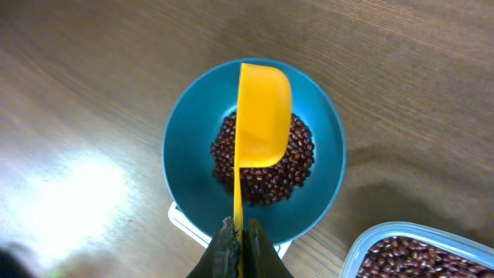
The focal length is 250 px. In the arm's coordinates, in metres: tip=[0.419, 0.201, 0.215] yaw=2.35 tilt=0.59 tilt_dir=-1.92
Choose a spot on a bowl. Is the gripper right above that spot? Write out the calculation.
Bowl: at (287, 217)
Spot straight below the gripper: (292, 188)
Offset right in the picture ~ -0.002 m
Offset up in the picture ~ -0.026 m
Picture right, in the arm's axes = (cos(yaw), sin(yaw)) = (cos(2.35), sin(2.35)) = (-0.703, 0.711)
Picture up, in the arm's axes = (-sin(yaw), cos(yaw)) = (-0.711, -0.703)
Move = offset right * picture right + offset up * picture up = -0.002 * (-0.703, 0.711) + (-0.026) * (-0.711, -0.703) = (0.020, 0.017) m
Goal = tip + move = (0.419, 0.201) + (0.020, 0.017) = (0.439, 0.218) m
Distance to move = sqrt(0.020**2 + 0.017**2) = 0.026 m
Lined up (within 0.02 m)? 0.026 >= 0.02, so no
